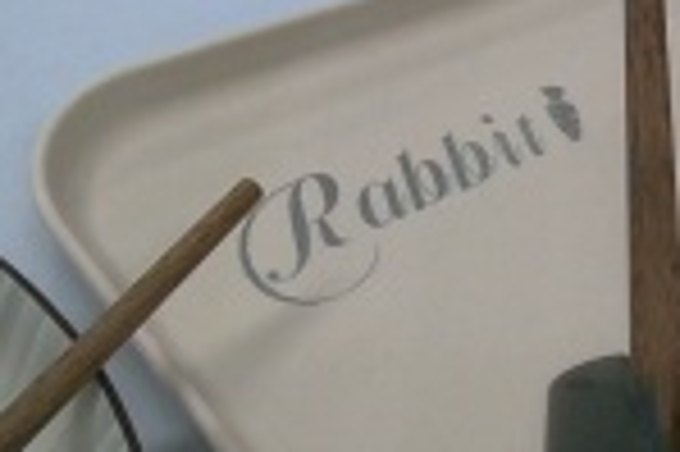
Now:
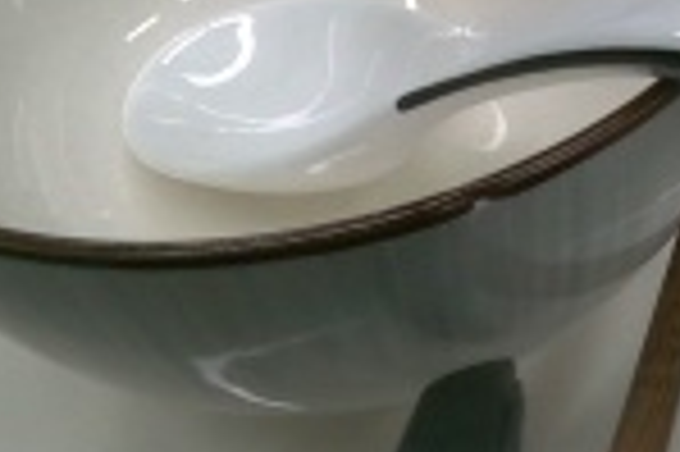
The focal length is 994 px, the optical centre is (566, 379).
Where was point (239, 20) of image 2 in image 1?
out of view
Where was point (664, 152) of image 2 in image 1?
moved
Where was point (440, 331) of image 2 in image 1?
moved
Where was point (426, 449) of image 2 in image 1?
on the gripper
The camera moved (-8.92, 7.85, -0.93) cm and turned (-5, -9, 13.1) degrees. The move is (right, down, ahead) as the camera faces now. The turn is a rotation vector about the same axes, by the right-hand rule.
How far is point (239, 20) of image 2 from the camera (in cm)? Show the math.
In image 1: out of view, so can't triangulate
Depth by eye ≈ 15.2 cm
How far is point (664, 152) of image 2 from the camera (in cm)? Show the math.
In image 1: it moved, so can't triangulate
Depth by eye ≈ 9.3 cm
